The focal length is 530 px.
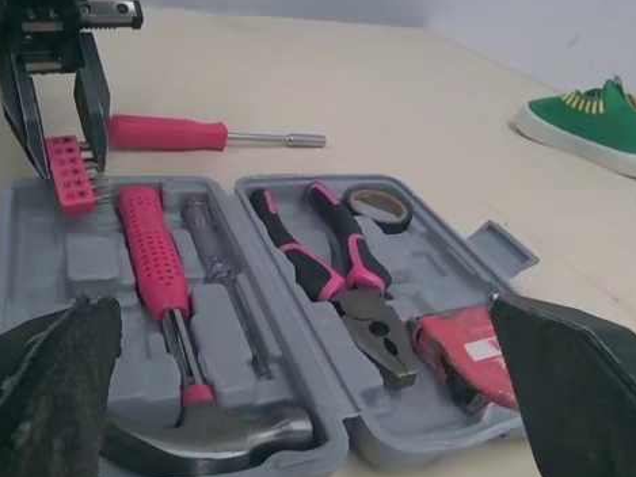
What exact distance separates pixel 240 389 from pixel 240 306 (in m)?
0.050

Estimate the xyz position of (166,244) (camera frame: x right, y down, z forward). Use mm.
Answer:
(-74, 3, 253)

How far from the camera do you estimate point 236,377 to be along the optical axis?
199 mm

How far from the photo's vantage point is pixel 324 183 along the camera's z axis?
350 millimetres

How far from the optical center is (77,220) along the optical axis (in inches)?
10.46

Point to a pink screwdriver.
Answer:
(202,134)

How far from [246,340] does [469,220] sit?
0.231 m

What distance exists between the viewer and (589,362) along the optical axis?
0.240 ft

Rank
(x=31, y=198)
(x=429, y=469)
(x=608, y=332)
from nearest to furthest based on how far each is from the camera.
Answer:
(x=608, y=332), (x=429, y=469), (x=31, y=198)

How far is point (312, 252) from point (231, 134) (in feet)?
0.567

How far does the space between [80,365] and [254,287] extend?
17.1 centimetres

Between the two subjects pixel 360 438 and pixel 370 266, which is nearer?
pixel 360 438

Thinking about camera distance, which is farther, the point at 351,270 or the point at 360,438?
the point at 351,270

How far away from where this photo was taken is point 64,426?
0.217 ft

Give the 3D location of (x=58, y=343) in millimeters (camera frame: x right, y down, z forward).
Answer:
(-35, 14, 69)

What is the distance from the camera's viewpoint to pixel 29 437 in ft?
0.186

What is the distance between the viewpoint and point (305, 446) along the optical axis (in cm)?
18.5

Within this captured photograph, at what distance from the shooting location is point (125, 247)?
0.832 ft
